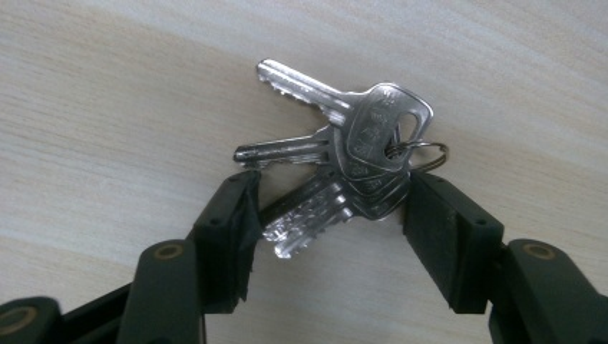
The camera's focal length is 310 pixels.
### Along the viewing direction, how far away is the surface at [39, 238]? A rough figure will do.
About 10 centimeters

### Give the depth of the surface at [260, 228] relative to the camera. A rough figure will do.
About 9 centimeters

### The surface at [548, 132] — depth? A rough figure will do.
About 10 centimeters

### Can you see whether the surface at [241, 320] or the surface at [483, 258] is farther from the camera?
The surface at [241, 320]

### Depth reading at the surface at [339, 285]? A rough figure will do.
About 12 centimeters

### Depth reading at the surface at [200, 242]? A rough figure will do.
About 6 centimeters

